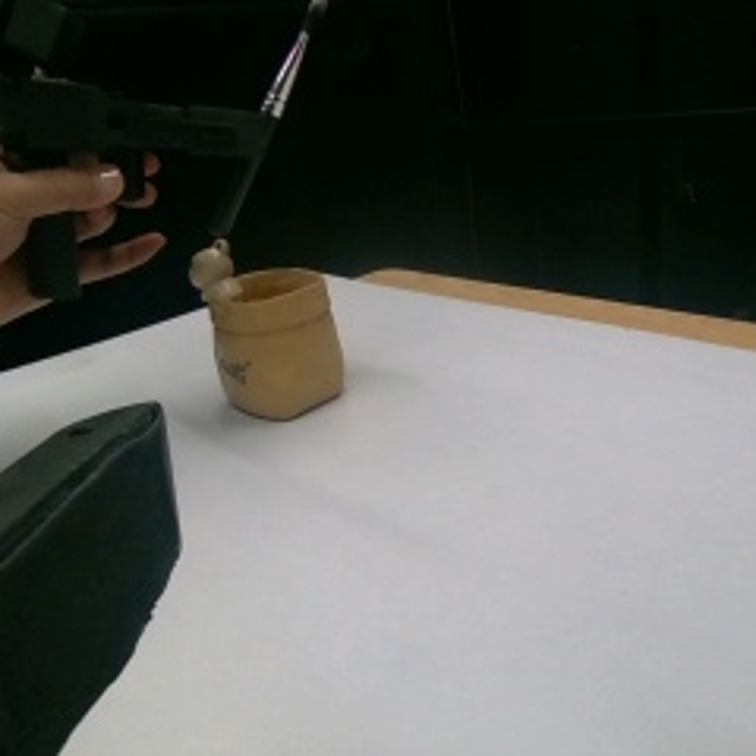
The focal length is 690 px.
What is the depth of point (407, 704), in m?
0.218
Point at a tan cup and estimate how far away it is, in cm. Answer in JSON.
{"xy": [278, 344], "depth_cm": 40.1}
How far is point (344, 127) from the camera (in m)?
1.369
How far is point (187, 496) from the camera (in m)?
0.349
